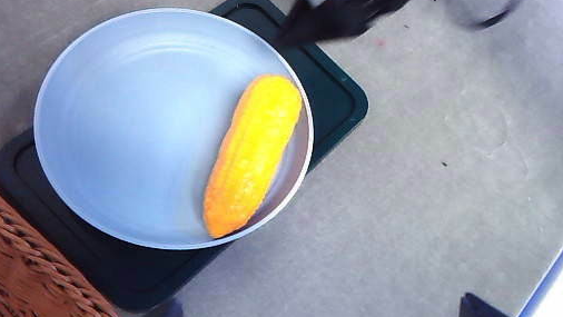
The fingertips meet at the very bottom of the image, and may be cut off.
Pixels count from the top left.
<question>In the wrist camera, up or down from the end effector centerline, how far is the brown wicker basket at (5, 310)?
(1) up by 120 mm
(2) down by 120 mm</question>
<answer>(2) down by 120 mm</answer>
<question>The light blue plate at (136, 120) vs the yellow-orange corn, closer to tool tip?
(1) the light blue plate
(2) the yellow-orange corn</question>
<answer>(2) the yellow-orange corn</answer>
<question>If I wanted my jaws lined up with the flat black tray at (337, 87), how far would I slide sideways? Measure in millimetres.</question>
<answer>Right by 12 mm</answer>
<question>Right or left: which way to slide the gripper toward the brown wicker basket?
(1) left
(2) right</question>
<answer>(1) left</answer>
